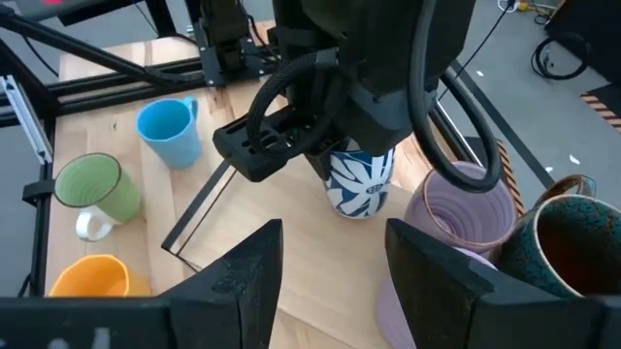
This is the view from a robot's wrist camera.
the orange mug at <98, 276> along-axis offset from the gripper tips - 9.8 inches
the dark mug at <559, 253> along-axis offset from the gripper tips - 6.9 inches
the lilac mug at <467, 218> along-axis offset from the gripper tips - 8.2 inches
TCP lateral offset to the lilac mug at <467, 218> - right 6.4 inches
fingertip-to-dark mug at <559, 253> lateral offset - right 9.7 inches
